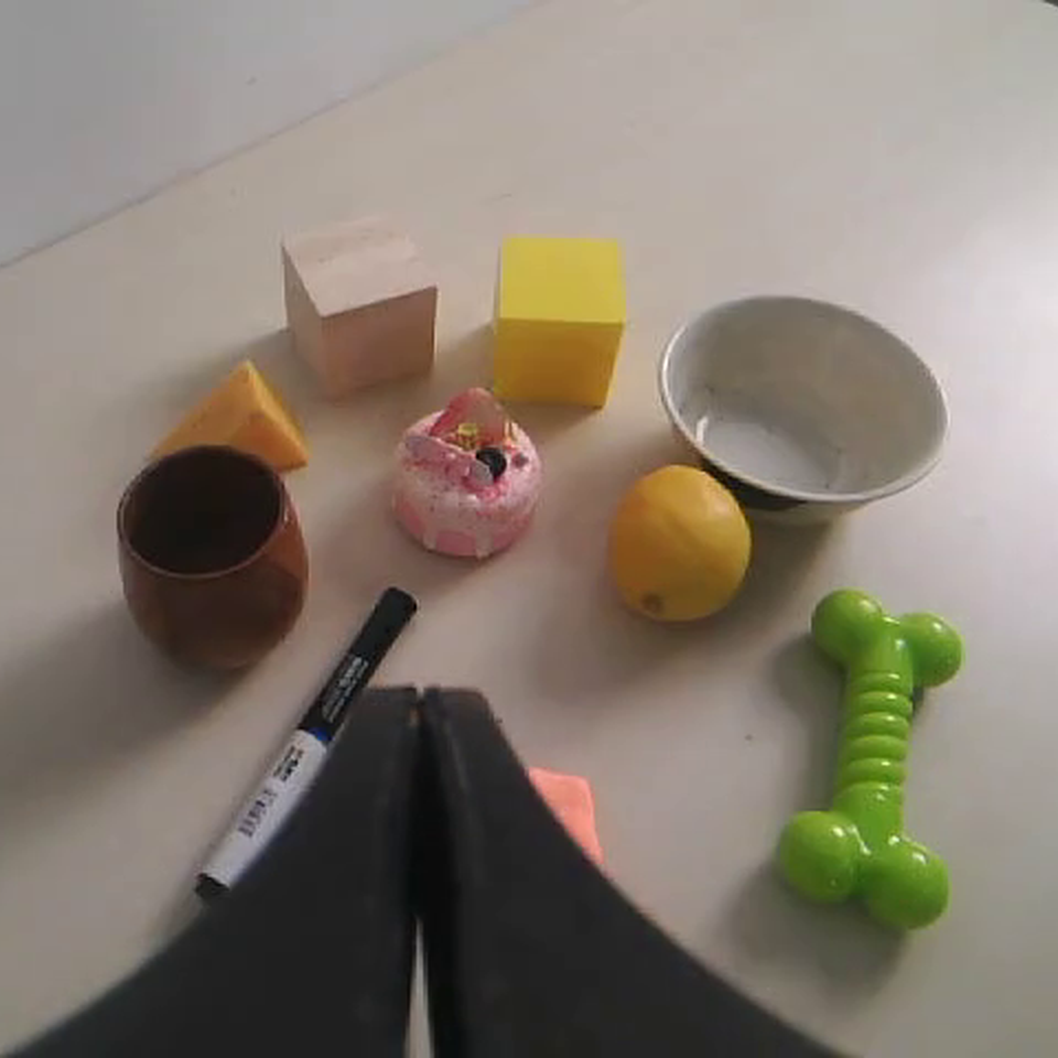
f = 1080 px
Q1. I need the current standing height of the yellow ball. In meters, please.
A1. 0.061m

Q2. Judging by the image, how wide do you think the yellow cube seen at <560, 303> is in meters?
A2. 0.060m

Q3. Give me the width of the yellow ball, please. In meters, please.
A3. 0.056m

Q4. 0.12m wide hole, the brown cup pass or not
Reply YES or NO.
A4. YES

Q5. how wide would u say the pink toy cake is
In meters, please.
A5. 0.069m

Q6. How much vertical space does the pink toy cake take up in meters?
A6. 0.056m

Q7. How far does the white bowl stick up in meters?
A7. 0.054m

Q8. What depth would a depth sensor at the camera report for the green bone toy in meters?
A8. 0.394m

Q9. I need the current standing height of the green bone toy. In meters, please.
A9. 0.029m

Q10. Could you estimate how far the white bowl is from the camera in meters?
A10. 0.548m

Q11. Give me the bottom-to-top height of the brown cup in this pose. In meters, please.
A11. 0.084m

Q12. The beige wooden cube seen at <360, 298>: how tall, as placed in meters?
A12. 0.063m

